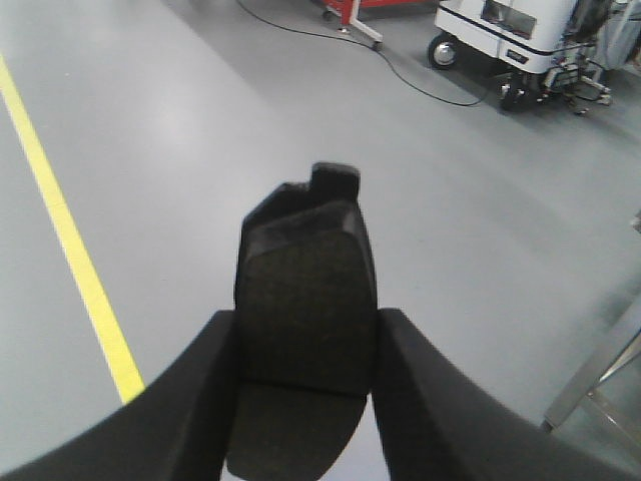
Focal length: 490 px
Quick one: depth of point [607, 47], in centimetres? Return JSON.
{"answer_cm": 261.8}

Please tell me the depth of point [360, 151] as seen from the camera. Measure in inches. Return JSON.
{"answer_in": 82.5}

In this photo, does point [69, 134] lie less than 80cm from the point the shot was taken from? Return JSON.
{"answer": false}

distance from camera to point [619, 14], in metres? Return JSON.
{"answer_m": 2.534}

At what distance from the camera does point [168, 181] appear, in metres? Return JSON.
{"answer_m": 1.771}

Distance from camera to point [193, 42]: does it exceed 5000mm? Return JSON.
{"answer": false}

